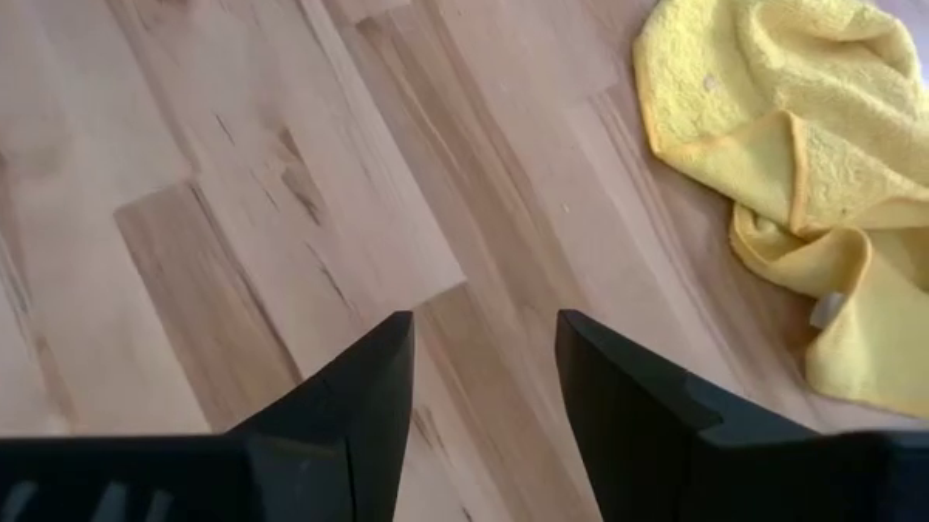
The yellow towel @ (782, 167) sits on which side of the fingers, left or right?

right

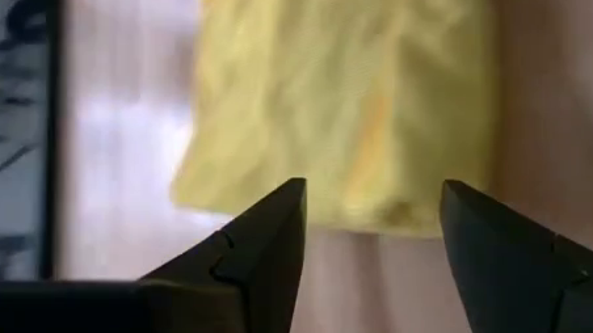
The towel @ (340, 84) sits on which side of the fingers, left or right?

left

